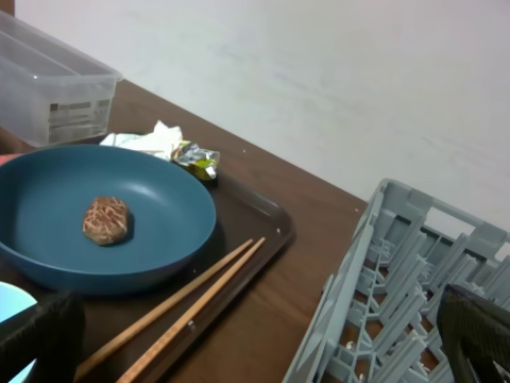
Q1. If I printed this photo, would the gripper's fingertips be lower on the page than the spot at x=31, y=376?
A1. No.

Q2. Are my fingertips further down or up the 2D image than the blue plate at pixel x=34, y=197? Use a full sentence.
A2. The fingertips are further down in the 2D image.

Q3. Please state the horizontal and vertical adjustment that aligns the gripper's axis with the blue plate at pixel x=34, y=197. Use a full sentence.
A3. The sideways and vertical offset from the gripper's axis to the blue plate at pixel x=34, y=197 is 22.8 cm left and 7.6 cm down.

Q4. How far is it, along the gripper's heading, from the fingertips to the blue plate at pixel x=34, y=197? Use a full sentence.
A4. The along-axis distance from the fingertips to the blue plate at pixel x=34, y=197 works out to 23.2 cm.

